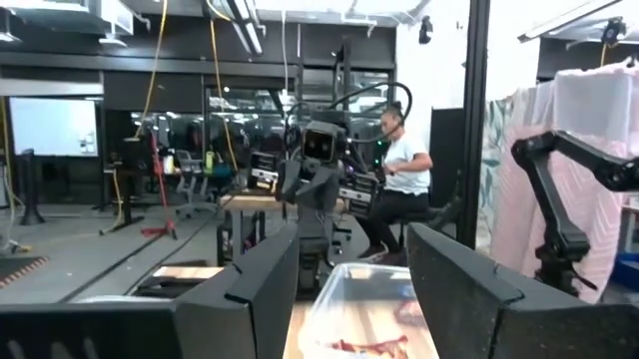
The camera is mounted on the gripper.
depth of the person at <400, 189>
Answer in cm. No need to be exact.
271 cm
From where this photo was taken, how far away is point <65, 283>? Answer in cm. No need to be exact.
262 cm
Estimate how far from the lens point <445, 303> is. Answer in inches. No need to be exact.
3 in
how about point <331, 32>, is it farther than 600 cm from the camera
No
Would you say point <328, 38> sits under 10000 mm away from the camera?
Yes
